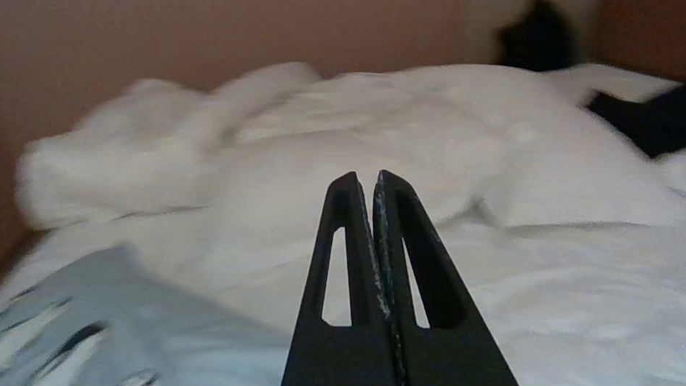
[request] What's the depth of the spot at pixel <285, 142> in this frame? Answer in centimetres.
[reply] 113.9 centimetres
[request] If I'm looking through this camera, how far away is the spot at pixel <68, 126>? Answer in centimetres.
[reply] 232.6 centimetres
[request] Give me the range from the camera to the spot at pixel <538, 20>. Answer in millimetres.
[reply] 2036 millimetres
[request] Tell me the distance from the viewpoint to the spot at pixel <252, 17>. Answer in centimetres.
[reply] 225.6 centimetres
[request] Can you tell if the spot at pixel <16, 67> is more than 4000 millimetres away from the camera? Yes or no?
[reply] no
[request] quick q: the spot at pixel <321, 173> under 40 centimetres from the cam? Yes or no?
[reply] no
